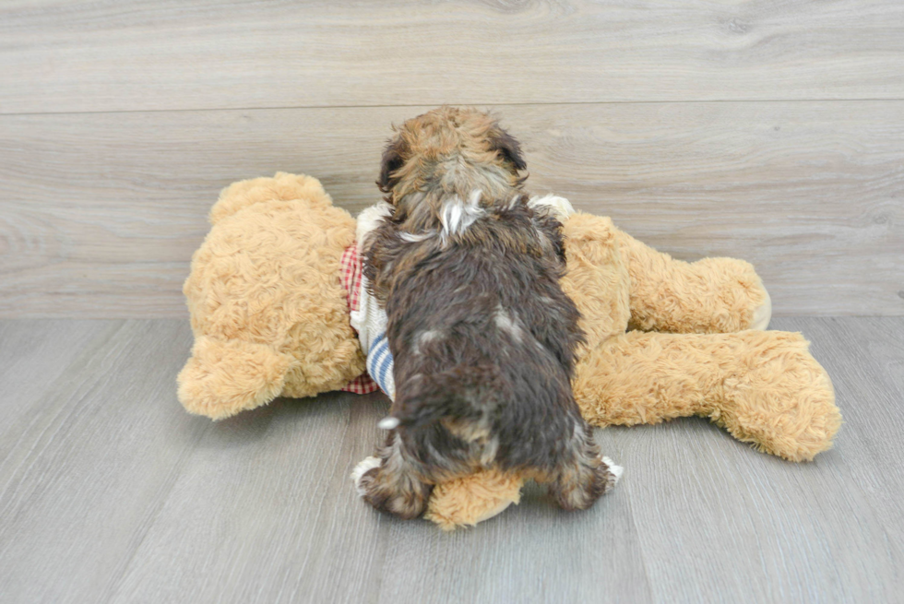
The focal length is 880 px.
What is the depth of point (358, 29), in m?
0.66
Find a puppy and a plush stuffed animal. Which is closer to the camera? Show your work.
Puppy: pixel (472, 323), depth ≈ 51.4 cm
Plush stuffed animal: pixel (607, 278), depth ≈ 62.7 cm
Depths: 51.4 < 62.7
Closer to the camera: puppy
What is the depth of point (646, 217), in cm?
71.9
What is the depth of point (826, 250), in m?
0.73
